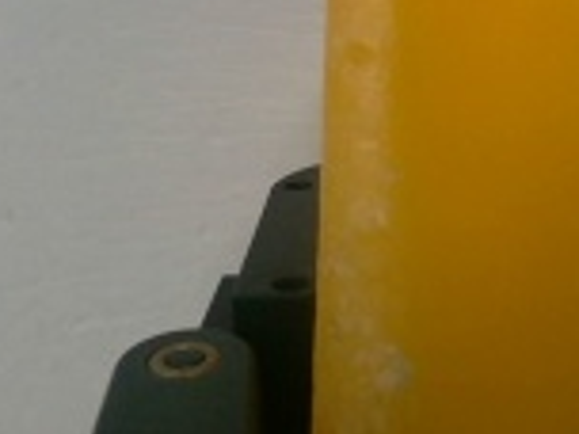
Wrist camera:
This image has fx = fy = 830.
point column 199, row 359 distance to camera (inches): 3.2
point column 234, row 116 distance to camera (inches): 5.3
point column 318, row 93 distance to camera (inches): 5.3
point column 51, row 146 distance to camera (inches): 5.3
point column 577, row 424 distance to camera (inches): 2.4
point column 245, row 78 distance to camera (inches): 5.3
